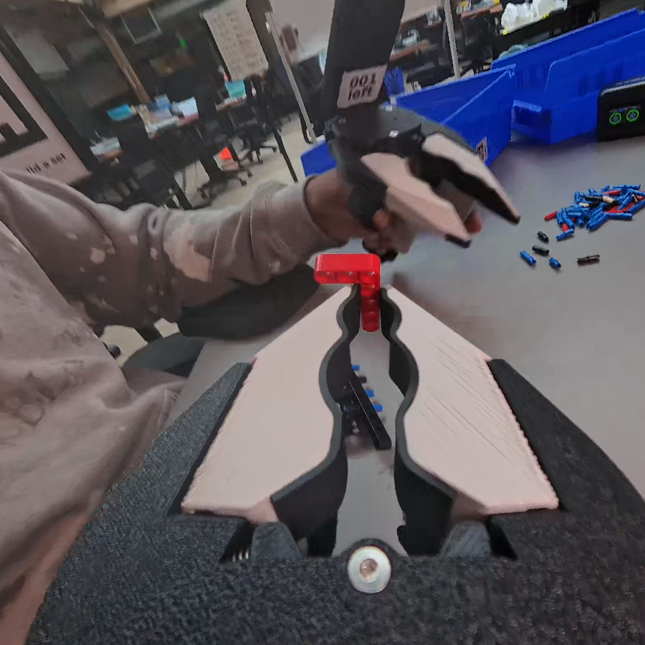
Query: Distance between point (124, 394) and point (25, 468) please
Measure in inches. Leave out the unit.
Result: 3.5
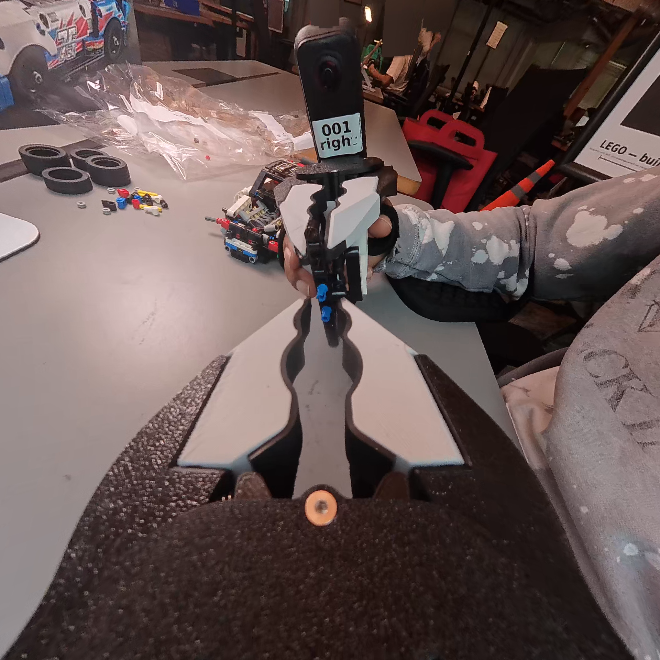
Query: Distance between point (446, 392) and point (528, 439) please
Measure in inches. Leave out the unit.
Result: 9.2
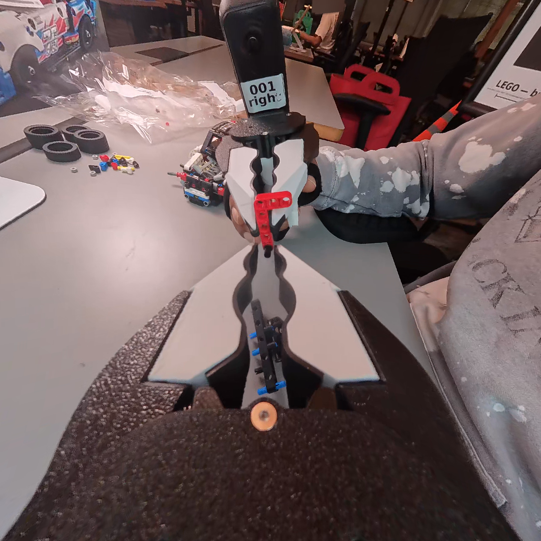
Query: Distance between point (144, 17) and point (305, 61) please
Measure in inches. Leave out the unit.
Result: 86.8
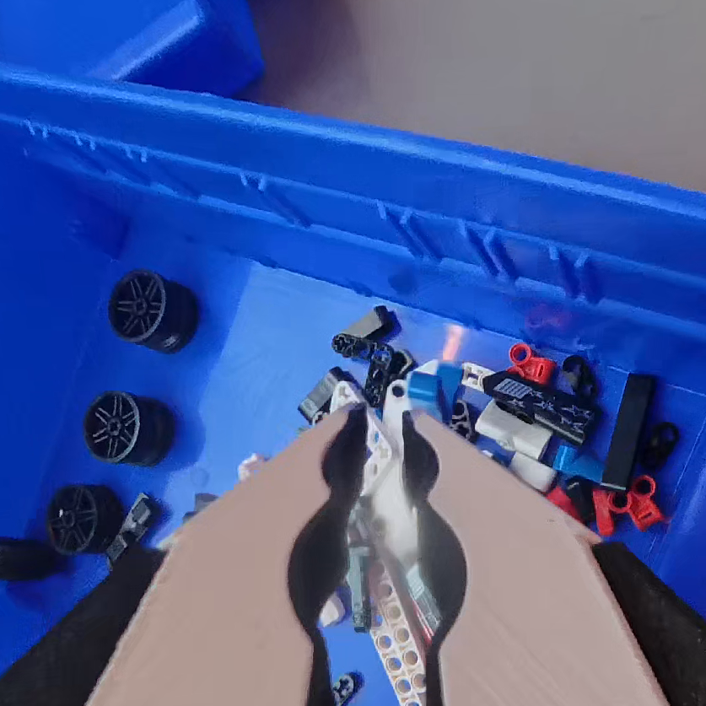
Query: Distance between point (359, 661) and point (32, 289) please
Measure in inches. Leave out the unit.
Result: 8.1
